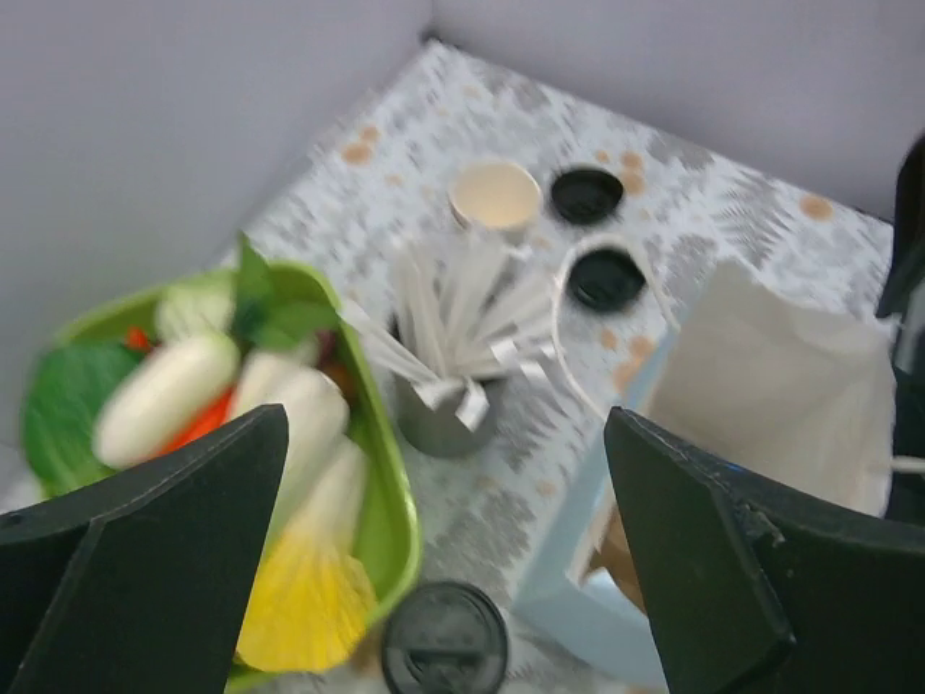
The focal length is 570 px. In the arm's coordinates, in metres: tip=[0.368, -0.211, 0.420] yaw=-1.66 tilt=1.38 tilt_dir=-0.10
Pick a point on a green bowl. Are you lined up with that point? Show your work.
Green bowl: pixel (386, 548)
Where the gripper would land if it went straight down: (432, 591)
Offset right in the image ≈ -0.043 m
Offset up in the image ≈ 0.035 m
Image right, in the arm's axes = (cos(yaw), sin(yaw)) = (cos(-1.66), sin(-1.66)) = (-0.089, -0.996)
Image up, in the arm's axes = (-sin(yaw), cos(yaw)) = (0.996, -0.089)
Move = offset right × image right + offset up × image up = -0.043 × (-0.089, -0.996) + 0.035 × (0.996, -0.089) = (0.039, 0.040) m
New position = tip + move = (0.368, -0.211) + (0.039, 0.040) = (0.407, -0.171) m
Distance to move = √(0.039² + 0.040²) = 0.056 m
Lined up (within 0.02 m)? 0.056 ≥ 0.02, so no
